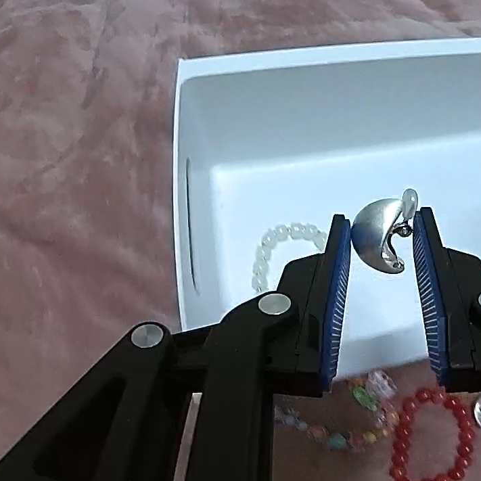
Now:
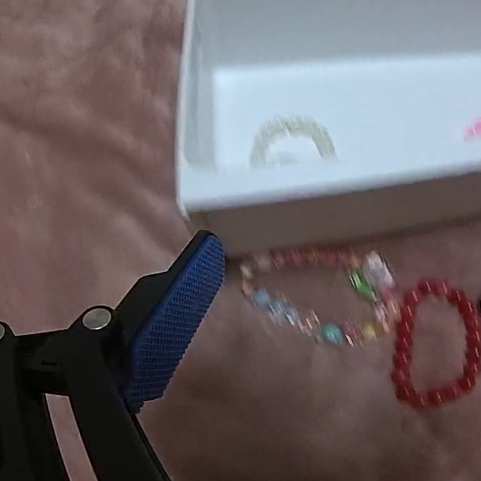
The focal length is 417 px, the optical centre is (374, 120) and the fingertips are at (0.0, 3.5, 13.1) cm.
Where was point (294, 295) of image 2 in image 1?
[303, 411]
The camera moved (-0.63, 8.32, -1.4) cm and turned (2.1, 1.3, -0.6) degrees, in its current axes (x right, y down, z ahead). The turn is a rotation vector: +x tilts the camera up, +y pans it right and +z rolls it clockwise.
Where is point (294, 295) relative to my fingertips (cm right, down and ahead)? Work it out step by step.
Same point in image 1: (303, 411)
Lens distortion: too large to triangulate
Depth by eye ≈ 20.9 cm
Right of the camera ≈ -4.3 cm
Down from the camera ≈ 9.5 cm
From the fingertips = (right, down, depth) - fingertips = (-4.3, 9.5, 20.9) - (0.0, 3.5, 13.1) = (-4.3, 6.0, 7.8) cm
If I closed now, would that point be between the fingertips? no
